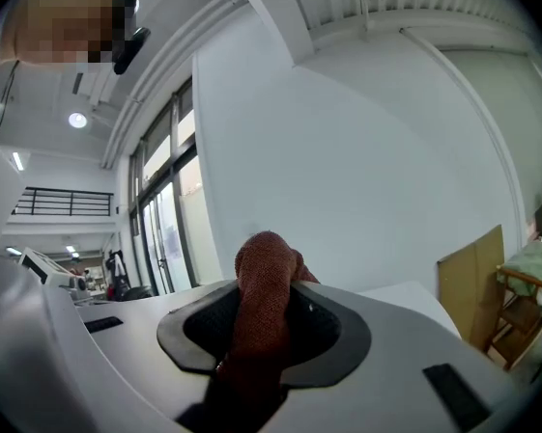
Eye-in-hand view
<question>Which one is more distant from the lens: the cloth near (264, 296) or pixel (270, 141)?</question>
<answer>Pixel (270, 141).</answer>
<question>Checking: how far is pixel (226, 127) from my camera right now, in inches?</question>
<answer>45.4 in.</answer>
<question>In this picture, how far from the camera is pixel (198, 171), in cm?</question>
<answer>184.2 cm.</answer>
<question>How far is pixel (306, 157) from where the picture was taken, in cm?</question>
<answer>86.0 cm.</answer>
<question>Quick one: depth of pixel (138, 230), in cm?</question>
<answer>272.8 cm.</answer>
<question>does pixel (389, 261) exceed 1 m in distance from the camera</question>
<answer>No.</answer>
